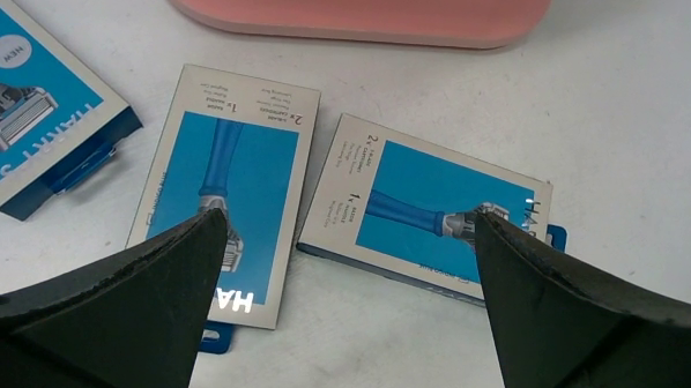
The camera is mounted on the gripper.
The distance separating the blue-and-white pack at (x=399, y=199) from the fingertips is 21 cm.
